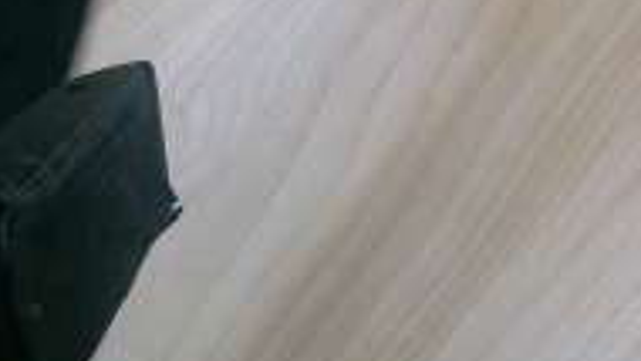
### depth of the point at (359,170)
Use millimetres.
233

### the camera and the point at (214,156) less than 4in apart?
nope

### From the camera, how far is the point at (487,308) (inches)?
8.6

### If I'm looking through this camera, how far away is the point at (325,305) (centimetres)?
21.9

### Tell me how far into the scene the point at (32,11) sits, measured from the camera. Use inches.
9.4

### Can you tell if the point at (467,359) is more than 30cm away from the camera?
nope

